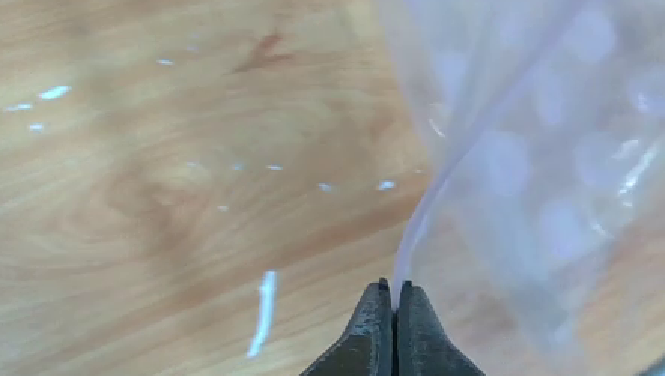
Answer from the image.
Q: From the camera, how far is the point at (x=212, y=80)? I need it in inches. Just the number.
A: 10
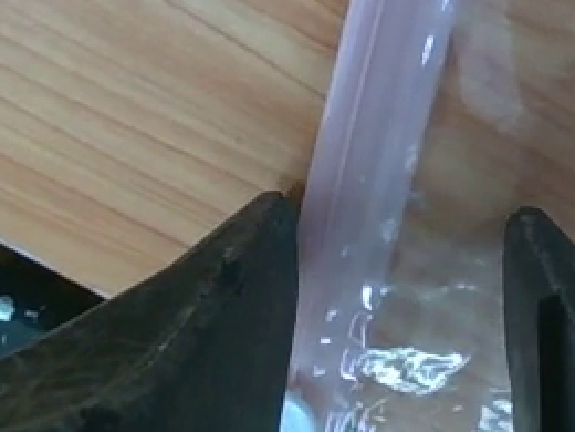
Q: From the camera, how far is the point at (x=120, y=60)? I need it in inches. Just the number.
A: 6
